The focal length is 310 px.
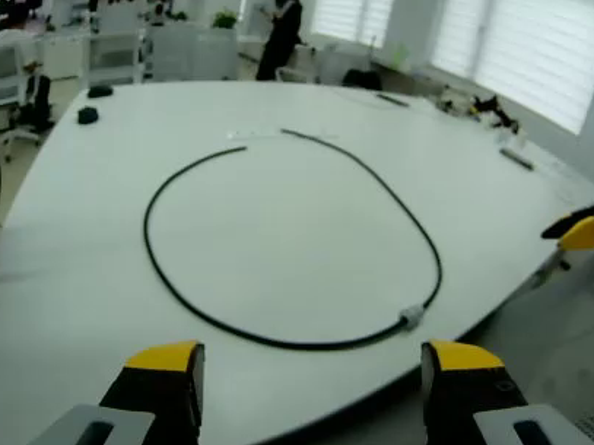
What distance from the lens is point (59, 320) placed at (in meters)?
0.246

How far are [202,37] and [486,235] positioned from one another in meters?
1.426

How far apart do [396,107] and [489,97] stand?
1129 mm

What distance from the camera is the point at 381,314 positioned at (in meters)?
0.363

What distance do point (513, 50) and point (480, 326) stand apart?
8.054ft

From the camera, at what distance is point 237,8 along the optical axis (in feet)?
14.792

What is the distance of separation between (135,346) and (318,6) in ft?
14.315

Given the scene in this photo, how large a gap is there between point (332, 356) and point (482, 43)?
270.9 centimetres

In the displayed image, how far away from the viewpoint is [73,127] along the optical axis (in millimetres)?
618

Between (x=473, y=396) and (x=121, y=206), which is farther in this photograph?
(x=121, y=206)

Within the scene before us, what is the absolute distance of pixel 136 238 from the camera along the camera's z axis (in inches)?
14.96

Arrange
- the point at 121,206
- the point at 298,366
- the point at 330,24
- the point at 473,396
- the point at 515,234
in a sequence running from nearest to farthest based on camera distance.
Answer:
the point at 473,396
the point at 298,366
the point at 121,206
the point at 515,234
the point at 330,24

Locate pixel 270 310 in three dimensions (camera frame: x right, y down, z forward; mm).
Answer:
(-30, 99, 339)

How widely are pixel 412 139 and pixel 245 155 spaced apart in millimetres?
707

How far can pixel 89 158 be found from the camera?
0.518m

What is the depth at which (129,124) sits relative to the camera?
0.685 meters

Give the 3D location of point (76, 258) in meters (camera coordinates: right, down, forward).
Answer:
(-0.281, 0.050, 0.319)

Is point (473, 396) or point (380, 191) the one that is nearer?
point (473, 396)

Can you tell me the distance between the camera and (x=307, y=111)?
1.062 metres

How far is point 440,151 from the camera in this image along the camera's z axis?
3.378ft

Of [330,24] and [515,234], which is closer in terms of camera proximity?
[515,234]

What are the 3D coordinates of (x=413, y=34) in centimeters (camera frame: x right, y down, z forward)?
(110.2, -178.9, 240.1)

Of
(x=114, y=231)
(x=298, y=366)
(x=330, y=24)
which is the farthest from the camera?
(x=330, y=24)
